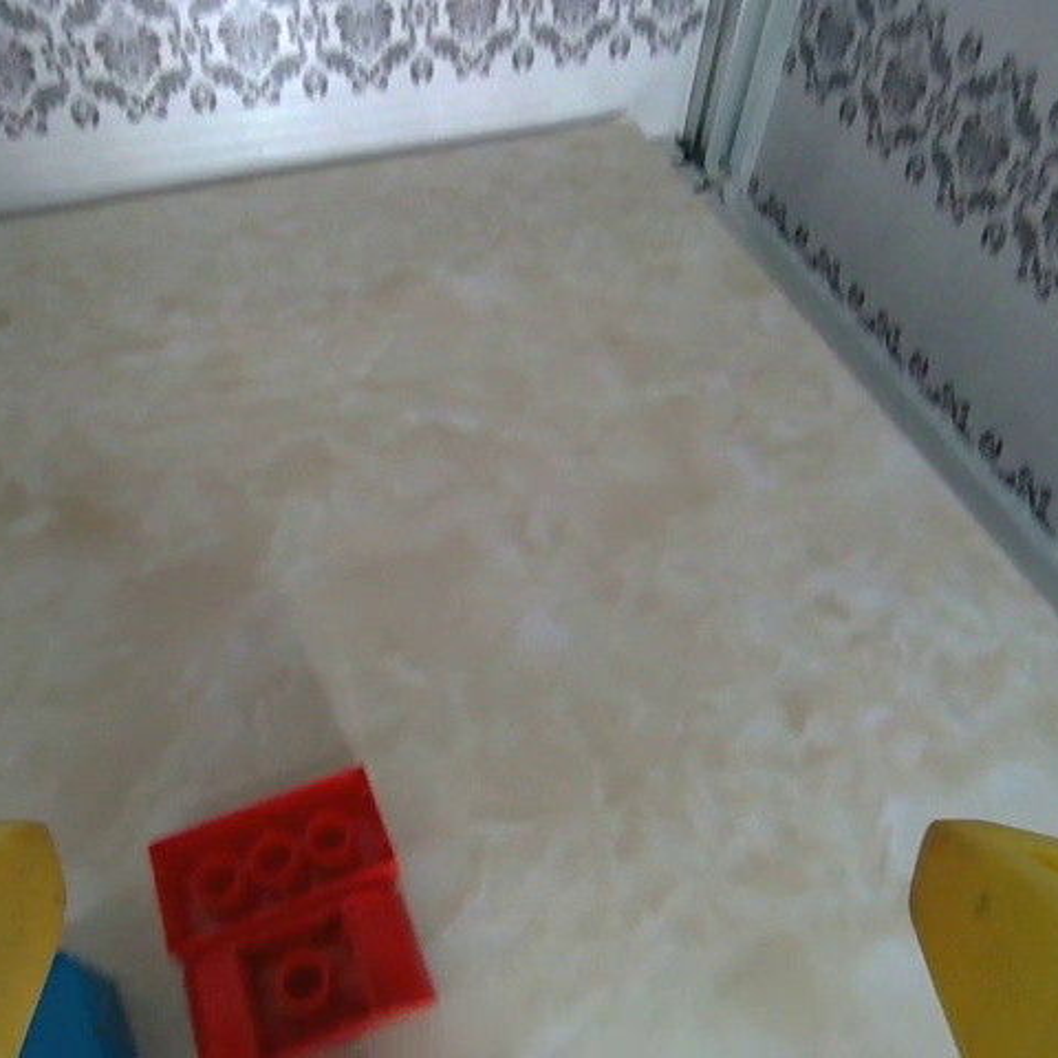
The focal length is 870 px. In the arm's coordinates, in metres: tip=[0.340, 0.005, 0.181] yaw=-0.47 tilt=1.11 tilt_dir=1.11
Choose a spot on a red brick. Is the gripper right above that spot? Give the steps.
Red brick: at (292, 915)
Where the gripper would land: below the picture
Error right in the picture ≈ -0.054 m
Error up in the picture ≈ 0.033 m
Picture right, in the arm's axes = (cos(yaw), sin(yaw)) = (cos(-0.47), sin(-0.47)) = (0.892, -0.453)
Picture up, in the arm's axes = (-sin(yaw), cos(yaw)) = (0.453, 0.892)
Move = error right × picture right + error up × picture up = -0.054 × (0.892, -0.453) + 0.033 × (0.453, 0.892) = (-0.033, 0.054) m
Goal = tip + move = (0.340, 0.005) + (-0.033, 0.054) = (0.307, 0.059) m
Length of the move = √((-0.033)² + 0.054²) = 0.063 m
Lined up (within 0.02 m)? 0.063 ≥ 0.02, so no
